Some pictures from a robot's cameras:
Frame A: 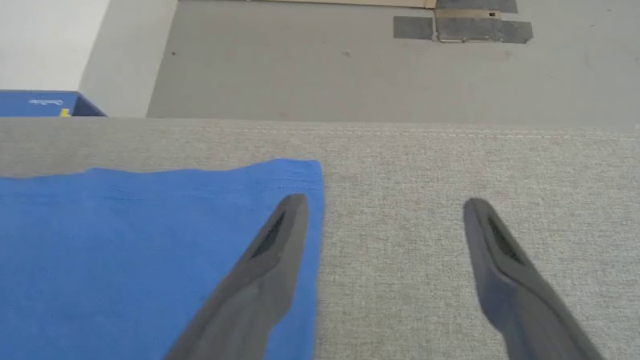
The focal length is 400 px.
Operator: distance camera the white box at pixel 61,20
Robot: 57 centimeters
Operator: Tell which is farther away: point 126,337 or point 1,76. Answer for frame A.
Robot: point 1,76
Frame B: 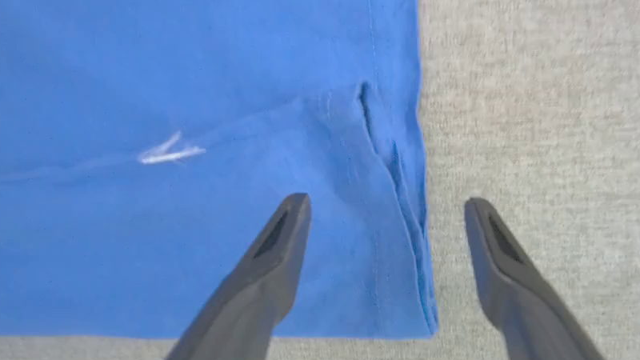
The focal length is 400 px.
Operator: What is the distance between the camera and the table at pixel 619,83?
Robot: 12 centimeters
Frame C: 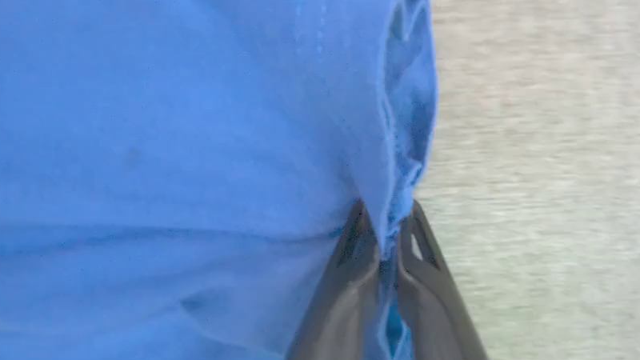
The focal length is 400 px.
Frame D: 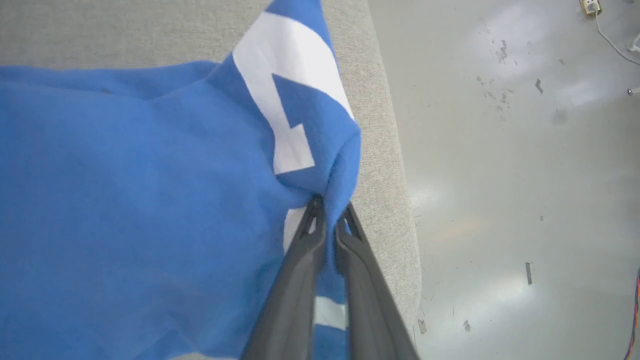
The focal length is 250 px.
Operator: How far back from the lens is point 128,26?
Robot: 15 centimeters
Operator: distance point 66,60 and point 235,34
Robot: 10 centimeters
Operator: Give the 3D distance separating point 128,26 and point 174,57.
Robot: 3 centimeters
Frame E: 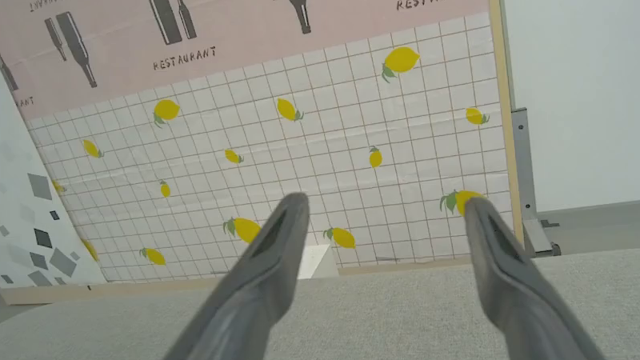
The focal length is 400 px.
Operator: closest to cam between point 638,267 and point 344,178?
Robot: point 638,267
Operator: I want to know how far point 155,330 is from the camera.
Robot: 47 centimeters
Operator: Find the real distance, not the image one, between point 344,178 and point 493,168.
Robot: 34 centimeters
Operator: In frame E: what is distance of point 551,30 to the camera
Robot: 84 centimeters
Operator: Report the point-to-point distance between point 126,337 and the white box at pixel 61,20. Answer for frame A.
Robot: 54 centimeters
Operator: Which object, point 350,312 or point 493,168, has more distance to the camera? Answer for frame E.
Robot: point 493,168
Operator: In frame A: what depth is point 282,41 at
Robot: 71 centimeters
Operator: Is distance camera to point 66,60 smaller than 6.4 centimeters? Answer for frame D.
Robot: no
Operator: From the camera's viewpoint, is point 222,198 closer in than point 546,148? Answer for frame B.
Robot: no
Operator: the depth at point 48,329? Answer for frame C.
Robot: 11 centimeters
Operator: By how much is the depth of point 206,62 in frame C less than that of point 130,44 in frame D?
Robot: 6 centimeters
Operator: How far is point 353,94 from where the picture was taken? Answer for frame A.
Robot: 65 centimeters
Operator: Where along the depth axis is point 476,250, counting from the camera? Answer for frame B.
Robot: 9 centimeters
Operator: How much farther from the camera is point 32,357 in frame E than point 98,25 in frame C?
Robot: 39 centimeters
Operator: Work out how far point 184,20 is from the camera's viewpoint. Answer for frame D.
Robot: 17 centimeters
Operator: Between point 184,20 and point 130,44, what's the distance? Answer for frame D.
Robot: 4 centimeters
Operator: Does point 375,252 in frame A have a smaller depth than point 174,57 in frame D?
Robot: no
